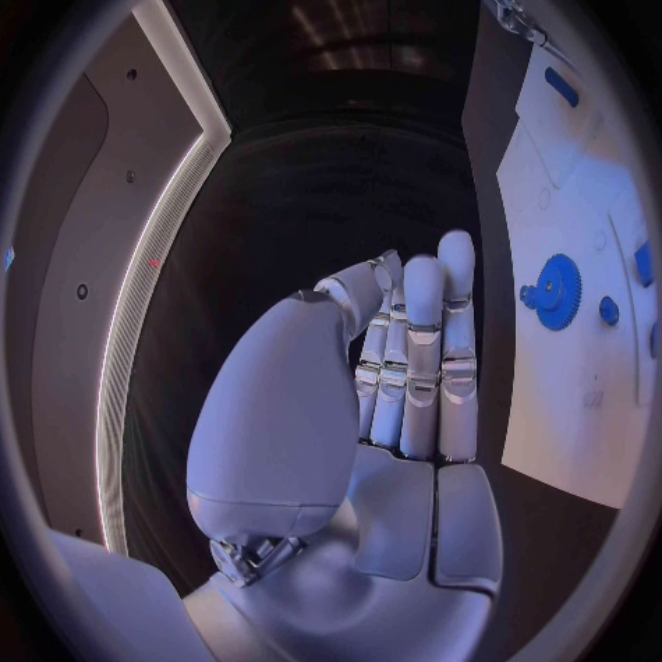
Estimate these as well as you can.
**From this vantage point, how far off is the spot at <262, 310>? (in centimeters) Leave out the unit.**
75.2

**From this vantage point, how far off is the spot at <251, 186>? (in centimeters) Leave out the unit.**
98.6

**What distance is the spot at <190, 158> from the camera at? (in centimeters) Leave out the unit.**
108.4

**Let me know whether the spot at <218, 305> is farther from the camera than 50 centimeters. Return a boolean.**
true

